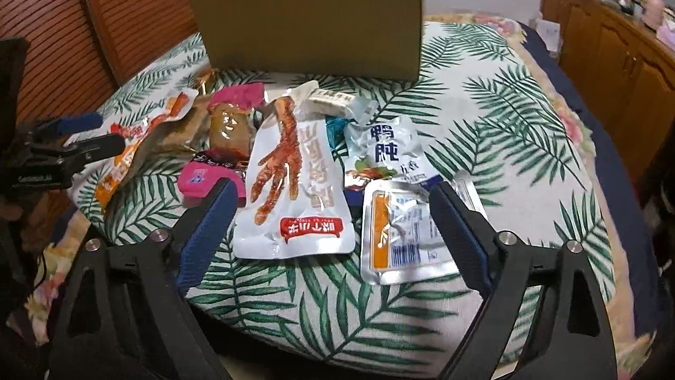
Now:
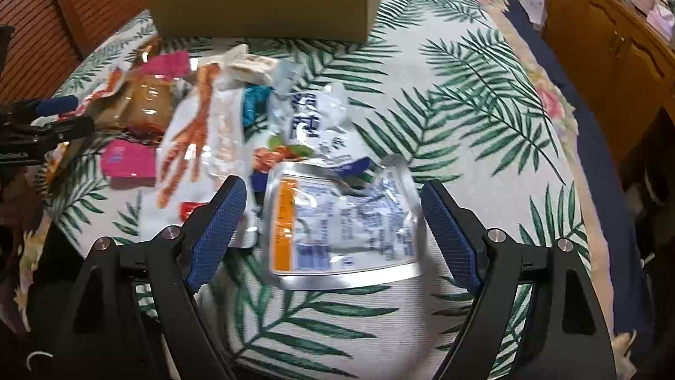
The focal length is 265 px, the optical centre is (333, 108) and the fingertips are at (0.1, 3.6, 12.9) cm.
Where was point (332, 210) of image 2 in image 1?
[422, 214]
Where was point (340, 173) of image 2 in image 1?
[421, 187]
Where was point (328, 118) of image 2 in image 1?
[404, 145]
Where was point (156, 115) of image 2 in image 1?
[238, 141]
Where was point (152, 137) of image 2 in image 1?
[235, 161]
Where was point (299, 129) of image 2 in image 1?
[383, 154]
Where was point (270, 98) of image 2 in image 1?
[348, 128]
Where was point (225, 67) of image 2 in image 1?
[304, 100]
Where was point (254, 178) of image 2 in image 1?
[347, 195]
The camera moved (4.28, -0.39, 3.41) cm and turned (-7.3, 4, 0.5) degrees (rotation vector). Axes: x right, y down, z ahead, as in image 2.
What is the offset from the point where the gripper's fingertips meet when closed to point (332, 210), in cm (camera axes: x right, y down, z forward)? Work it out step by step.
In image 1: (422, 214)
Lens distortion: too large to triangulate
Estimated depth ≈ 11.9 cm
Right of the camera ≈ 0.0 cm
Down from the camera ≈ 4.8 cm
Offset = (right, down, depth) - fingertips = (0.0, 4.8, 11.9) - (0.1, 3.6, 12.9) = (-0.1, 1.2, -1.0) cm
Would closing now pinch that exact spot? yes
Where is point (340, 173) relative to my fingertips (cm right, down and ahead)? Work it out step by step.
In image 1: (421, 187)
Lens distortion: too large to triangulate
Estimated depth ≈ 13.8 cm
Right of the camera = (x - centre x) · depth / focal length = (340 - 333) · 13.8 / 265 = 0.4 cm
Down from the camera = (y - centre y) · depth / focal length = (173 - 108) · 13.8 / 265 = 3.4 cm
Offset = (right, down, depth) - fingertips = (0.4, 3.4, 13.8) - (0.1, 3.6, 12.9) = (0.3, -0.2, 0.9) cm
Would closing now pinch that exact spot? maybe
